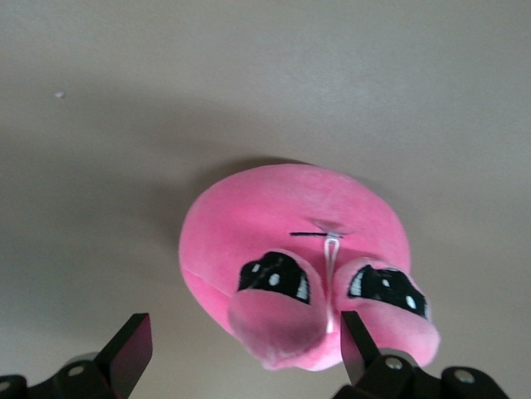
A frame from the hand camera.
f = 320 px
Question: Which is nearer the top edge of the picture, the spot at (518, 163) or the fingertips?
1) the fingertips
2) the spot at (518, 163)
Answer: 2

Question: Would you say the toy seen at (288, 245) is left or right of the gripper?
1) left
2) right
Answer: 2

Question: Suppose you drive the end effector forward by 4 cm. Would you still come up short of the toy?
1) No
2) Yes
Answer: 1

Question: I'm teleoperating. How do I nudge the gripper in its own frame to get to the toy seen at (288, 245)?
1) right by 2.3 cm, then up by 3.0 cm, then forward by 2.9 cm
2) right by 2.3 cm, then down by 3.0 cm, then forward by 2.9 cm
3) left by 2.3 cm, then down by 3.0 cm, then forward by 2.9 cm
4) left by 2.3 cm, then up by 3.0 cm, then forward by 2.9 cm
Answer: 1

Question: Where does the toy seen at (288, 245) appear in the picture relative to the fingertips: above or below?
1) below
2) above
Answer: 2

